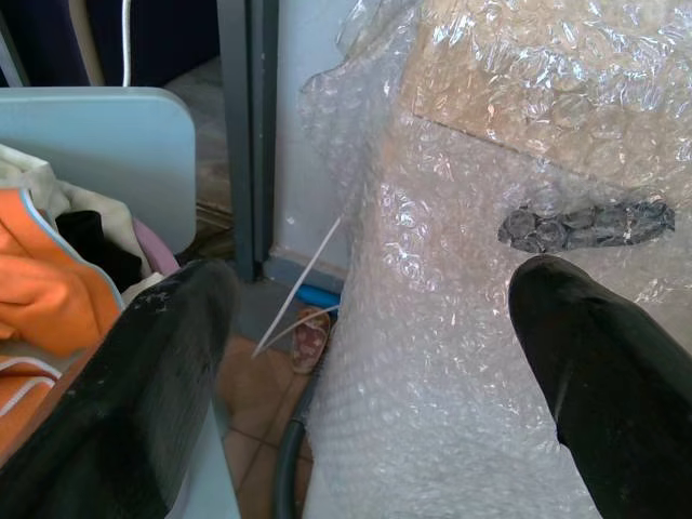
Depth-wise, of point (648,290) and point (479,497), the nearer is point (648,290).
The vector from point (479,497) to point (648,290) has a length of 6.6 inches.
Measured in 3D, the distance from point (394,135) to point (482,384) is 4.7 inches.
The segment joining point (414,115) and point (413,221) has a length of 1.7 inches.
